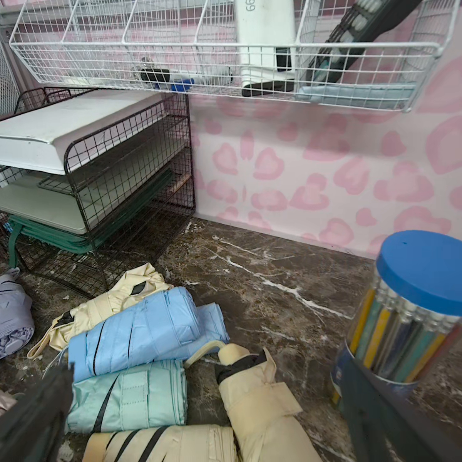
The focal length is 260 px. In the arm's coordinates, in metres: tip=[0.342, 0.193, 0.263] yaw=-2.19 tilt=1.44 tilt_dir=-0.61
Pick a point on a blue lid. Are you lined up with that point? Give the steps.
Blue lid: pixel (438, 271)
Going straight down, the gripper lands: below the picture
Offset right in the picture ≈ 0.162 m
Offset up in the picture ≈ 0.085 m
Picture right, in the arm's axes = (cos(yaw), sin(yaw)) = (cos(-2.19), sin(-2.19)) = (-0.580, -0.814)
Picture up, in the arm's axes = (-sin(yaw), cos(yaw)) = (0.814, -0.580)
Move = offset right × picture right + offset up × picture up = 0.162 × (-0.580, -0.814) + 0.085 × (0.814, -0.580) = (-0.025, -0.181) m
Goal = tip + move = (0.342, 0.193) + (-0.025, -0.181) = (0.317, 0.012) m
Distance to move = √((-0.025)² + (-0.181)²) = 0.183 m
Lined up (within 0.02 m)? 0.183 ≥ 0.02, so no
